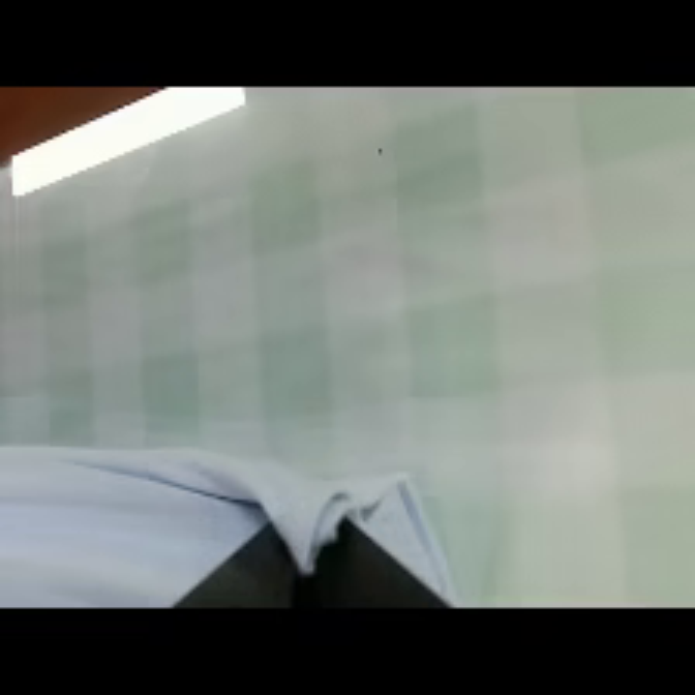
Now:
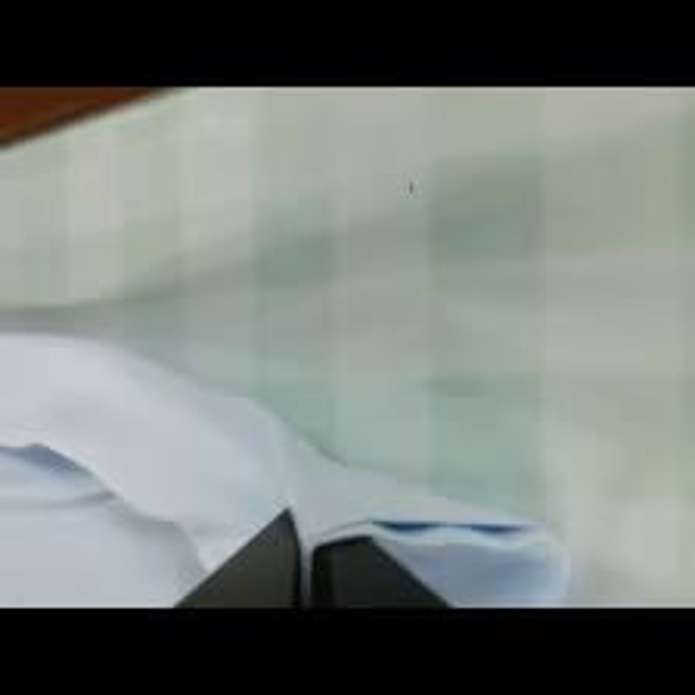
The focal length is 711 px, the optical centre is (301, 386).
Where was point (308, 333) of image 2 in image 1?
[275, 286]
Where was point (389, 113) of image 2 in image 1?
[327, 107]
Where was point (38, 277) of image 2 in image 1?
[30, 279]
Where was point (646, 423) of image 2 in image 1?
[540, 306]
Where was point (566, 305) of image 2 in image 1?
[474, 230]
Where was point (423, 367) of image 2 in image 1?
[370, 296]
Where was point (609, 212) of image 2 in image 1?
[497, 158]
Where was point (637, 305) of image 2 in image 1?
[524, 221]
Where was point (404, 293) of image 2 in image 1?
[351, 241]
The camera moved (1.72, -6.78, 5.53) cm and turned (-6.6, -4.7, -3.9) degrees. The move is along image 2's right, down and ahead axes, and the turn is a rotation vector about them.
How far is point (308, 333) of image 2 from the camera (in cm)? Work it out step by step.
Match in image 1: (275, 286)
Lens distortion: small
Corrected for the turn = (275, 286) rotated by (6.6, 4.7, 3.9) degrees = (343, 201)
Shift in y = 201 - 333 = -132 px
Pixels from centre = 201 - 386 = -185 px
Depth = (focal length * move down - pixels from centre * move ahead) / shift = (711 * (-6.78) - (-185) * 5.53) / (-132) = (-4820.58 - (-1023.05)) / (-132) = -3797.53 / (-132) = 28.8 cm
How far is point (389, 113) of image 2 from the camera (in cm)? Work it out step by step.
Match in image 1: (327, 107)
Lens distortion: small
Corrected for the turn = (327, 107) rotated by (6.6, 4.7, 3.9) degrees = (412, 10)
Shift in y = 10 - 113 = -103 px
Pixels from centre = 10 - 386 = -376 px
Depth = (focal length * move down - pixels from centre * move ahead) / shift = (711 * (-6.78) - (-376) * 5.53) / (-103) = (-4820.58 - (-2079.28)) / (-103) = -2741.3 / (-103) = 26.6 cm
